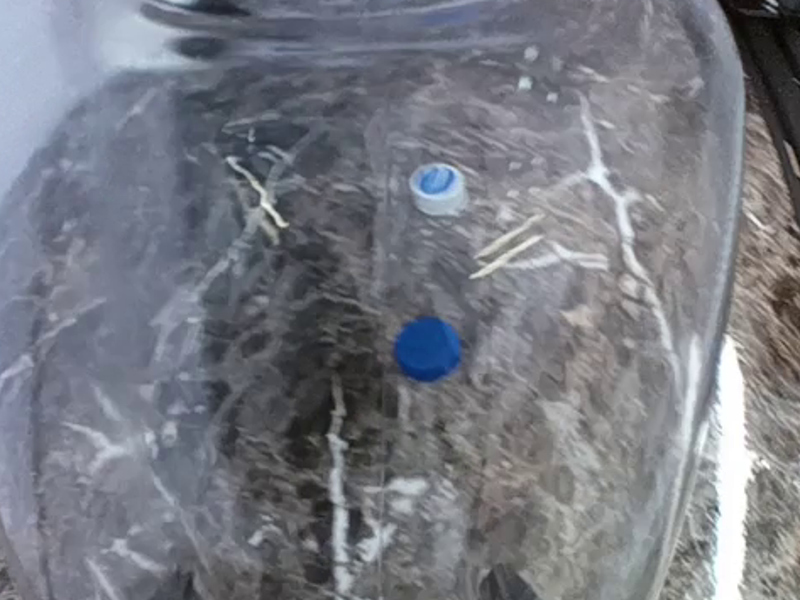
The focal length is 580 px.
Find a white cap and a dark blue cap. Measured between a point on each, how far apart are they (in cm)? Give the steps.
White cap: at (447, 183), depth ≈ 31.8 cm
Dark blue cap: at (428, 343), depth ≈ 27.3 cm
Difference across the image ≈ 8.7 cm
Depth difference = 31.8 − 27.3 = 4.5 cm
Straight-line distance = √(difference across the image² + depth difference²) = √(8.7² + 4.5²) = 9.8 cm
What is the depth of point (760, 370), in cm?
21.1
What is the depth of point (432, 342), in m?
0.273
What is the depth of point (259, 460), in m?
0.269
